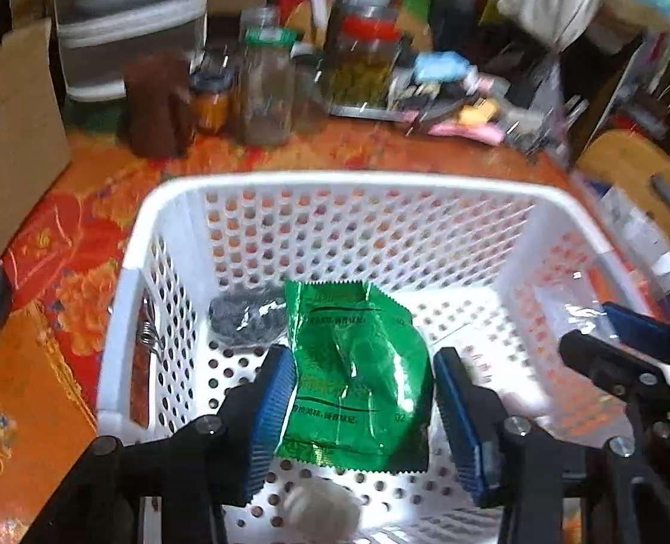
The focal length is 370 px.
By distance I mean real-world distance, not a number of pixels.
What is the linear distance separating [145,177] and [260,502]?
0.409m

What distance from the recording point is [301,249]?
292mm

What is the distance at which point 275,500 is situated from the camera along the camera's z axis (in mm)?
226

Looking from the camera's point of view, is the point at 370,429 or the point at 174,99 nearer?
the point at 370,429

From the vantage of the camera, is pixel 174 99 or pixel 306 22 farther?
pixel 306 22

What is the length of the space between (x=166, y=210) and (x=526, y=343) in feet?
1.093

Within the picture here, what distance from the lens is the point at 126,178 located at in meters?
0.428

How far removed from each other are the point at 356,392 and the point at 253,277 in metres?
0.200

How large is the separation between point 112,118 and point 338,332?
22.28 inches

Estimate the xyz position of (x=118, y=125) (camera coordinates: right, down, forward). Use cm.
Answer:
(-35.5, -23.3, 48.4)

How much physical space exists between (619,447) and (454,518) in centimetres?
19.7

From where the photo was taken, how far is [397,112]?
1.886 ft

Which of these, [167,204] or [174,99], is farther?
[174,99]

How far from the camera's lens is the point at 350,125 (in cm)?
57.7

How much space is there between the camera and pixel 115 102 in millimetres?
457

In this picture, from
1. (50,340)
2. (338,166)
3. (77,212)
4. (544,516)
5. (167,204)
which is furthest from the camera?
(338,166)

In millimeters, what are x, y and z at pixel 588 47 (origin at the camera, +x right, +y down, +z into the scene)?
(763, -688, 763)

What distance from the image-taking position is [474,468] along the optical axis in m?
0.073

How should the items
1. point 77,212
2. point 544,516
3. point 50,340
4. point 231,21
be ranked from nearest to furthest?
point 544,516 < point 50,340 < point 77,212 < point 231,21

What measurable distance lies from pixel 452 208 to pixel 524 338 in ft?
0.508

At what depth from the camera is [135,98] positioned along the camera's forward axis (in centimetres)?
39.5

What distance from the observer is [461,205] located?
28.9 cm

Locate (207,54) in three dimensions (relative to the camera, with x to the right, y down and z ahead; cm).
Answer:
(-20.6, -33.7, 48.0)
